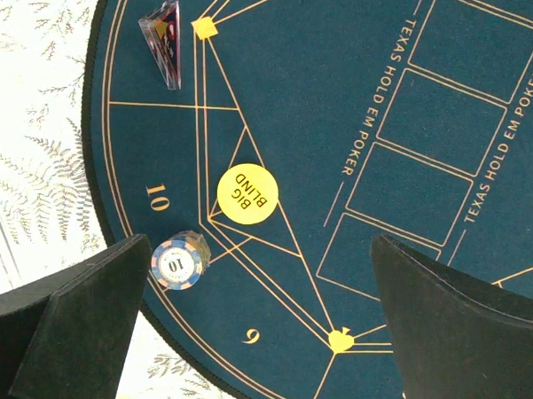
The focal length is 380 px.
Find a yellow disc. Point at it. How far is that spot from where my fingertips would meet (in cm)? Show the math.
Where the fingertips would meet: pixel (262, 238), depth ~ 14.9 cm
Yellow disc: pixel (246, 190), depth ~ 31.4 cm
Forward = object depth - fingertip depth = 31.4 - 14.9 = 16.5 cm
Right of the fingertips ~ -1.6 cm
Down from the fingertips ~ -1.9 cm
Total distance = sqrt(forward**2 + right**2 + down**2) = sqrt(16.5**2 + (-1.6)**2 + (-1.9)**2) = 16.7 cm
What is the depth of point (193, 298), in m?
0.333
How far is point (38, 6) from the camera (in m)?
0.314
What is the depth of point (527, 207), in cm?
31.0
